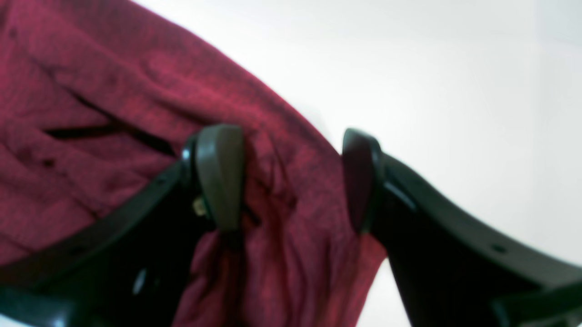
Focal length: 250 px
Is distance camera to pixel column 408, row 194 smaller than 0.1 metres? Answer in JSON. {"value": true}
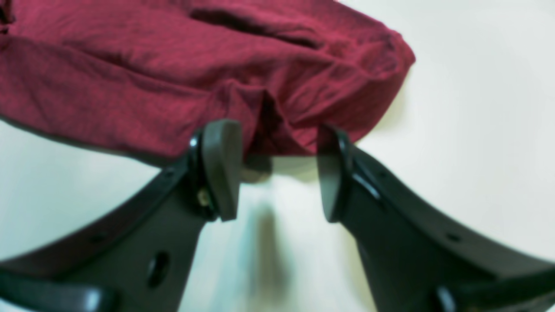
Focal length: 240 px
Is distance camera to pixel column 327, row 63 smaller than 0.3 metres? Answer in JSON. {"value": true}
